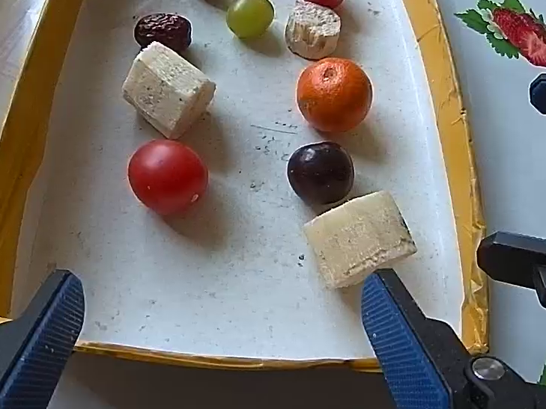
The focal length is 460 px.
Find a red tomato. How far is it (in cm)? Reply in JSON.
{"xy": [167, 174], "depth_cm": 18.0}
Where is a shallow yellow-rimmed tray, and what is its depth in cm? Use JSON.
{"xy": [221, 286], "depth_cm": 18.3}
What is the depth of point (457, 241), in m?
0.18
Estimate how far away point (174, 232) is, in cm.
19.4
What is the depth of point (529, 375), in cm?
16.1
